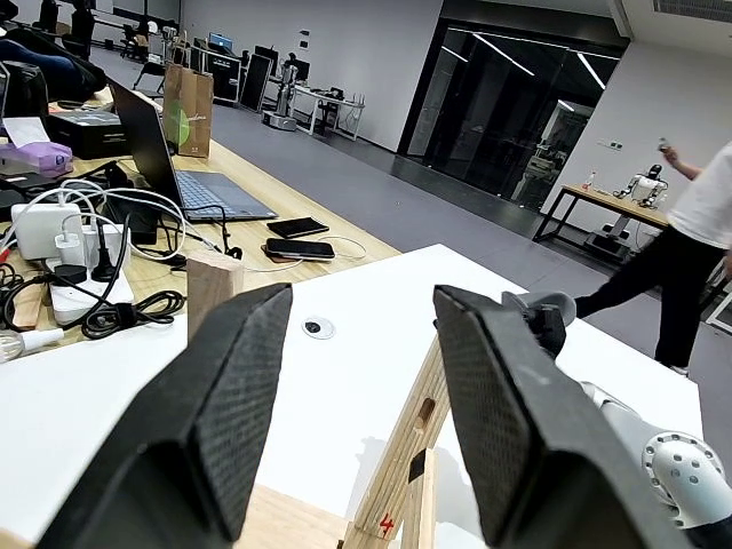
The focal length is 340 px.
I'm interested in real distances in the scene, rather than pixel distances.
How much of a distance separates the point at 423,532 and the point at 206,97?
1.396 m

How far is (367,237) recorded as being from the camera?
1.049 meters

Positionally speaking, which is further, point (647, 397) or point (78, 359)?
point (647, 397)

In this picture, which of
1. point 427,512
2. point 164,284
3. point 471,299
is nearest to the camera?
point 471,299

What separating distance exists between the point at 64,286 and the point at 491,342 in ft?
1.998

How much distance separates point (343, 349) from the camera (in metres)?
0.568

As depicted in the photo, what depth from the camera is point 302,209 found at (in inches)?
43.25

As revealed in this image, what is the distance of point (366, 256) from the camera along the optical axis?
926mm

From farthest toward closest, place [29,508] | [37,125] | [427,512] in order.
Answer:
[37,125], [29,508], [427,512]

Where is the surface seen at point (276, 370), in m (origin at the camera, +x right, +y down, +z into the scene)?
(-0.021, 0.021, 0.083)

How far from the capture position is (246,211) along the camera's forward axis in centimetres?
94.1

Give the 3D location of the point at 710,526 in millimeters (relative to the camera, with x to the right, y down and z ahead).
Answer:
(265, 186, 258)

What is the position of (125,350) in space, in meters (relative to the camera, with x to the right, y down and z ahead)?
(-0.306, 0.086, 0.447)

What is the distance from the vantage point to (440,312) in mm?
95

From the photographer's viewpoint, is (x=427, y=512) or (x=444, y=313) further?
(x=427, y=512)

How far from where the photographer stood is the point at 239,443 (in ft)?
0.211

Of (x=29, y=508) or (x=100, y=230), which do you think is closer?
(x=29, y=508)

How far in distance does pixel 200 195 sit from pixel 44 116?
418mm

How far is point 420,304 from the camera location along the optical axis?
0.758 m

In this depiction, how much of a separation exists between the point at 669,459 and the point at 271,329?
360 mm

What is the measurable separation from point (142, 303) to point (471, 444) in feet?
1.869

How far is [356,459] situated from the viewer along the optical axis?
1.332ft

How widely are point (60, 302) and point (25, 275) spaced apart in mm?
116
